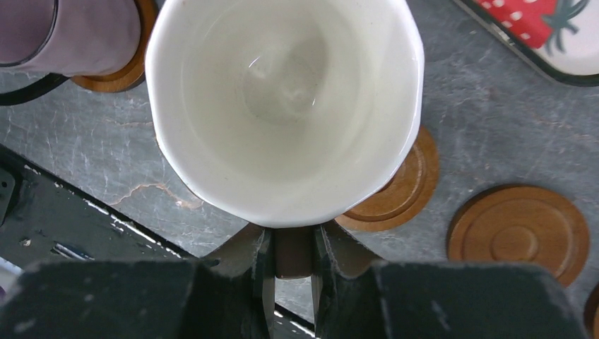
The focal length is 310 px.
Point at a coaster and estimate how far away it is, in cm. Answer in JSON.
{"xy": [395, 204], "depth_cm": 26.3}
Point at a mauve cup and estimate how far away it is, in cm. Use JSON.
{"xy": [67, 38], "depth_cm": 19.2}
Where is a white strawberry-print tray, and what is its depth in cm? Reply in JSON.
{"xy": [549, 27], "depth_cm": 22.7}
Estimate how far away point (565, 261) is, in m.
0.256
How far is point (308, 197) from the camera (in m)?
0.102
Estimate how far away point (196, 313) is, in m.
0.034
